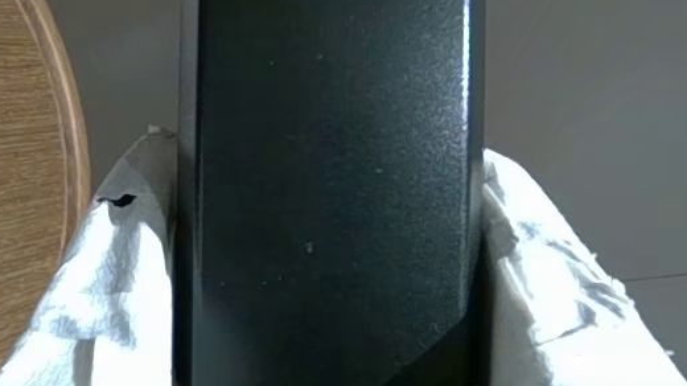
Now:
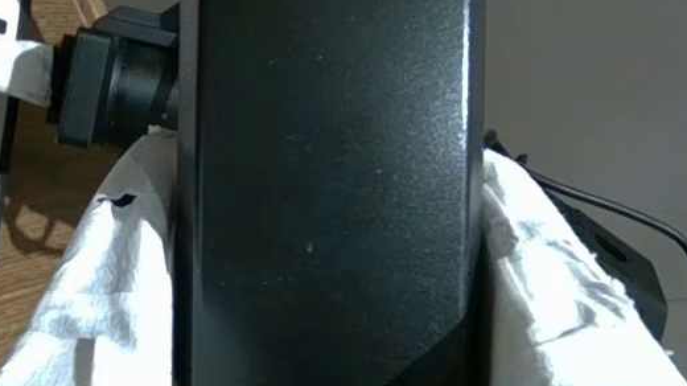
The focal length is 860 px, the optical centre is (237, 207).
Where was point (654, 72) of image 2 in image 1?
[583, 62]
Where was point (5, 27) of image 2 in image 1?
out of view
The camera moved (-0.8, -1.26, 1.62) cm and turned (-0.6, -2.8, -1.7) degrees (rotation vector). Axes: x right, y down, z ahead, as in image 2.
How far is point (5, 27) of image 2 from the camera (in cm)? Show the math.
Match in image 1: out of view, so can't triangulate
Depth: about 46.8 cm
